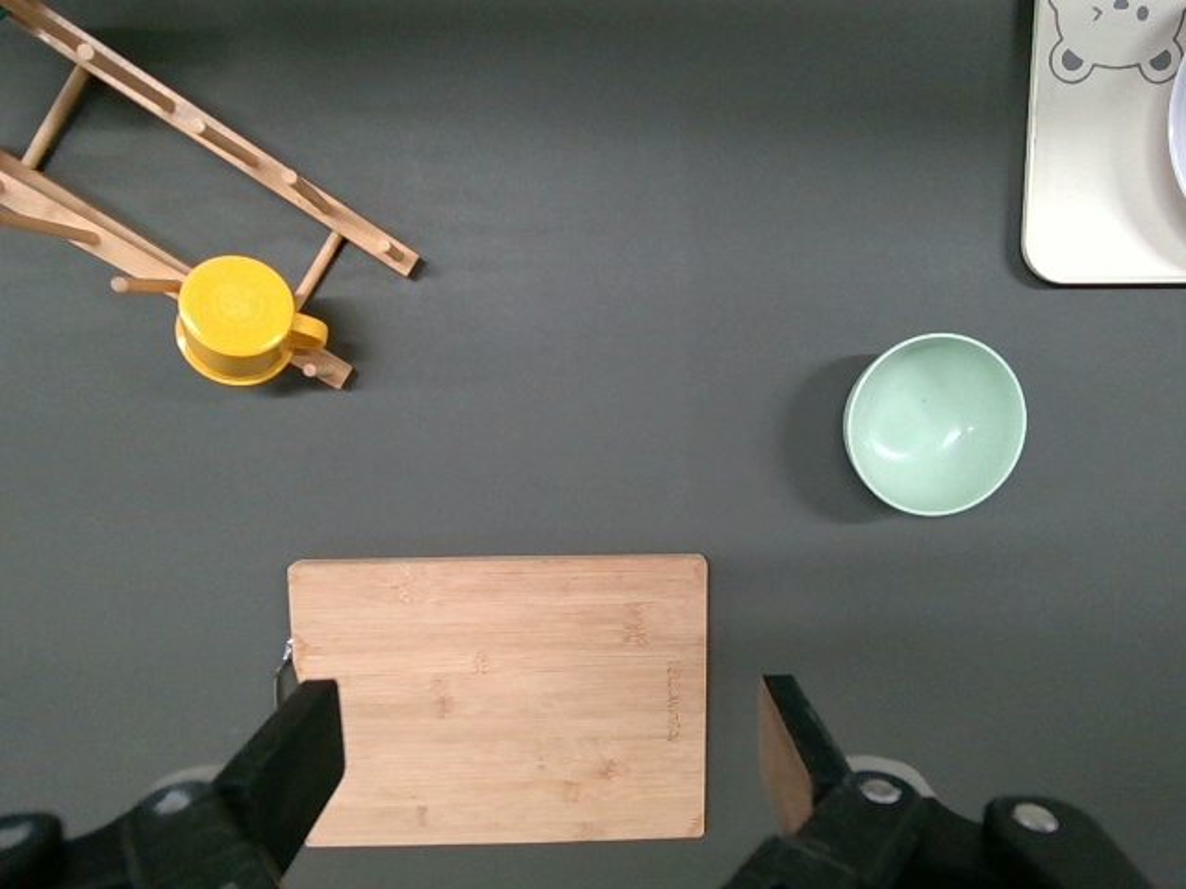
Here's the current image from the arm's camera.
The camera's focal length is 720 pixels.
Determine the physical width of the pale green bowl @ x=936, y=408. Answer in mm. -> 132 mm
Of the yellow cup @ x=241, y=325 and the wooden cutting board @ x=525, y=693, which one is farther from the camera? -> the wooden cutting board
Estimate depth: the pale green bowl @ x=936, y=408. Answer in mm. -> 571 mm
